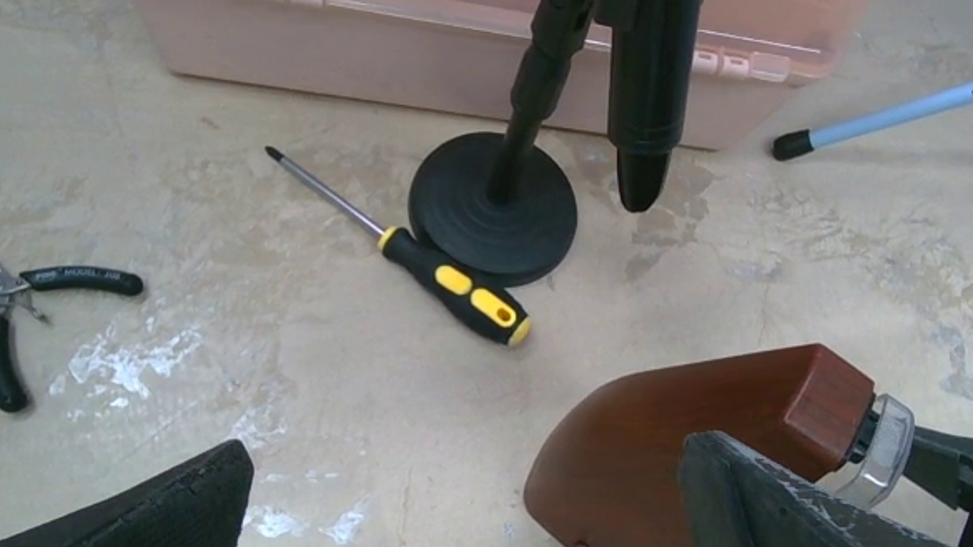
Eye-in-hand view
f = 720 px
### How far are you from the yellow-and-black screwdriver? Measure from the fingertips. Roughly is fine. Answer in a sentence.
It measures 27cm.

